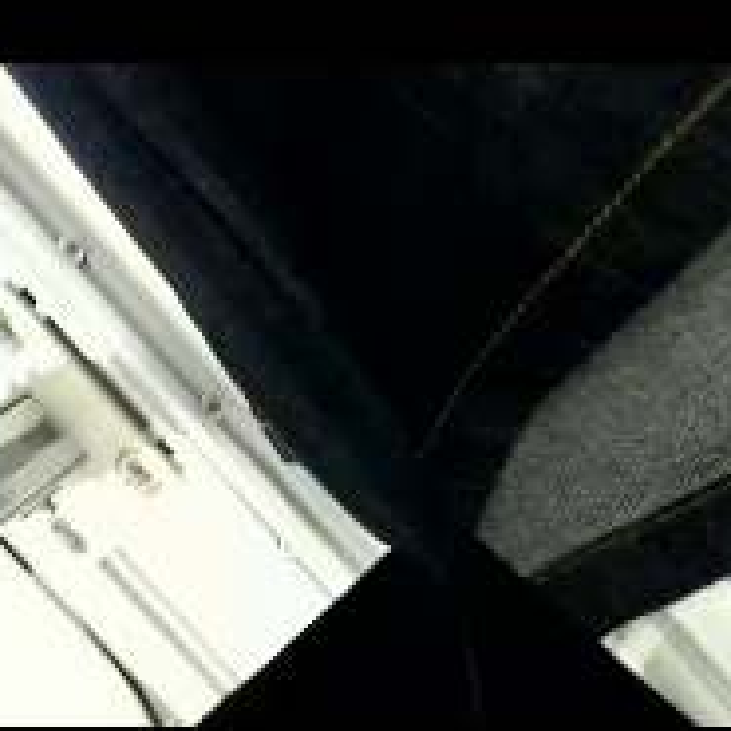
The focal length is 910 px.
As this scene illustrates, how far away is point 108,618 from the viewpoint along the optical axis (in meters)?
0.34

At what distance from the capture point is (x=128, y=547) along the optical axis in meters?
0.31

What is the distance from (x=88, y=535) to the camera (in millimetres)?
320

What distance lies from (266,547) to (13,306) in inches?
4.40

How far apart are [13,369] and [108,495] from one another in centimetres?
5.3

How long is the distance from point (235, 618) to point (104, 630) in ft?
0.21

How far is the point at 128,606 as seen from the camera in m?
0.33

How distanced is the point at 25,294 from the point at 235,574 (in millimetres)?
114

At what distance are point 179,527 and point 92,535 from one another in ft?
0.13

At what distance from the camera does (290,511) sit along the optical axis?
28.0 centimetres

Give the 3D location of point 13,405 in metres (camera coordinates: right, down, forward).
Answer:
(-0.116, 0.013, 0.295)

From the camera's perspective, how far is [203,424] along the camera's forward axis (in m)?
0.28

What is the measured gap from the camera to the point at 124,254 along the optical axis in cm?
26.5

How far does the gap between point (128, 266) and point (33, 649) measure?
186mm

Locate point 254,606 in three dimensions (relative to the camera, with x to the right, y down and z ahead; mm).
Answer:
(-38, 82, 303)

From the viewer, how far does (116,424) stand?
0.957 feet

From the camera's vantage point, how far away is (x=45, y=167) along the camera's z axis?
0.26m

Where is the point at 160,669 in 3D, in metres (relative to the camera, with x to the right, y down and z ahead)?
(-0.078, 0.116, 0.335)
